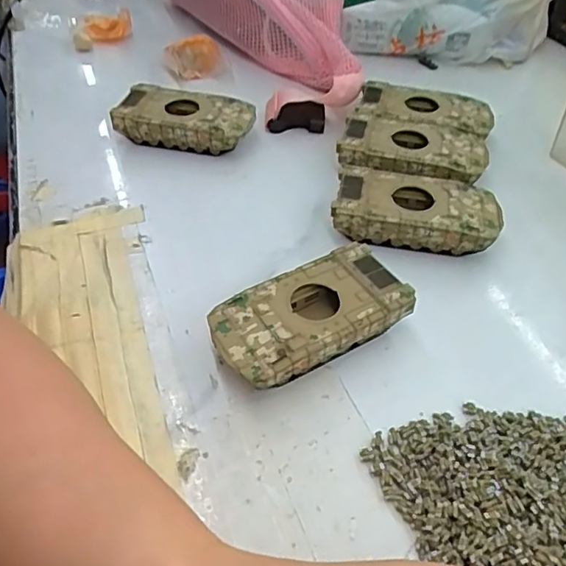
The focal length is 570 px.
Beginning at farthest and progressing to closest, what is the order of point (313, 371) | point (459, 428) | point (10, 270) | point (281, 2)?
point (281, 2) > point (10, 270) > point (313, 371) > point (459, 428)

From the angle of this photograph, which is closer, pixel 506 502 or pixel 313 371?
pixel 506 502

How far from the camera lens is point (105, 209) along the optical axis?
0.366 m

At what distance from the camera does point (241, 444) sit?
0.254 metres

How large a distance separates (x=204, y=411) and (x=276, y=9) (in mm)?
350

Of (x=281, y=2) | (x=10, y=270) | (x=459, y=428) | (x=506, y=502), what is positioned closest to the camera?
(x=506, y=502)

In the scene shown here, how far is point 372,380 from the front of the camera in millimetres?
280

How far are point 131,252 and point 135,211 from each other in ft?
0.119

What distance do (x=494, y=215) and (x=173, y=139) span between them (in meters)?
0.222

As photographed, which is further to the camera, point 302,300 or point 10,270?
point 10,270

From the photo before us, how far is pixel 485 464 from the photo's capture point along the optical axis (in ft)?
0.786

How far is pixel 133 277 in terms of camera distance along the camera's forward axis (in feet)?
1.063

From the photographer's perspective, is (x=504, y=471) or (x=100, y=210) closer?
(x=504, y=471)

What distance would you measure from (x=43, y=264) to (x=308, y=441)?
187 millimetres

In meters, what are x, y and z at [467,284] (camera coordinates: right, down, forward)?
(0.105, 0.001, 0.326)

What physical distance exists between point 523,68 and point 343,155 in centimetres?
25.9

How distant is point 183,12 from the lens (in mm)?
576

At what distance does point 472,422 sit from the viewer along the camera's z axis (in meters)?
0.257

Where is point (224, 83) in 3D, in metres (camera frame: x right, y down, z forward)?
(-0.050, -0.171, 0.488)

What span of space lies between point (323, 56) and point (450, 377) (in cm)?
29.4

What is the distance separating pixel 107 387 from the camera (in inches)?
10.48

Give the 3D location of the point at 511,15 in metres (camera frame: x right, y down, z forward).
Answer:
(0.200, -0.233, 0.497)

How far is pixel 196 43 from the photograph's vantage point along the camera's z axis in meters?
0.472
